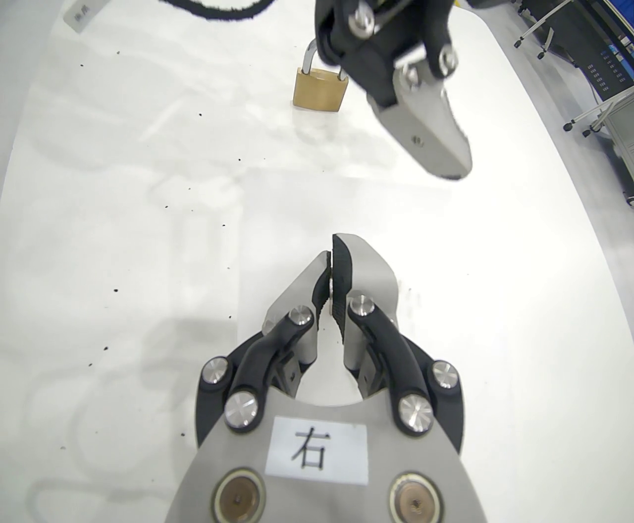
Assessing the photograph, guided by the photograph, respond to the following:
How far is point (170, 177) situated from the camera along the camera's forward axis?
0.555ft

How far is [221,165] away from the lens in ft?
0.597

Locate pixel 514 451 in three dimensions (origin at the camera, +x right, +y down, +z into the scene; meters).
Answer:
(0.145, 0.157, 0.168)

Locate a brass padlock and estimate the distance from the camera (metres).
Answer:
(319, 91), 0.205 metres

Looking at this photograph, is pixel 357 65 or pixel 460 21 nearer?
pixel 357 65

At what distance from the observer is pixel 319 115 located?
222 millimetres

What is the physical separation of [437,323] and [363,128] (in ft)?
0.622

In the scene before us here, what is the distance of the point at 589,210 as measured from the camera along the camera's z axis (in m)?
1.632

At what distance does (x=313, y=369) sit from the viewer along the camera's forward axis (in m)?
0.151

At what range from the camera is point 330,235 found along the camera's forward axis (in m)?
0.185

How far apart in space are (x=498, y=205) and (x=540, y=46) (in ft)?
12.474

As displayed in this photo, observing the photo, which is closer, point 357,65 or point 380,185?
point 357,65

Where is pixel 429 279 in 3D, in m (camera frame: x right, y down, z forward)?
(0.085, 0.025, 0.195)

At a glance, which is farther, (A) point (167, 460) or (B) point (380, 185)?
(B) point (380, 185)

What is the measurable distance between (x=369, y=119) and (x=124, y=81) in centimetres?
22.6

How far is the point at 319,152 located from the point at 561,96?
3.265 metres

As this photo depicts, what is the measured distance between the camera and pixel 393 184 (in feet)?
0.713

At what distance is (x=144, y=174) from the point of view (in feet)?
0.541
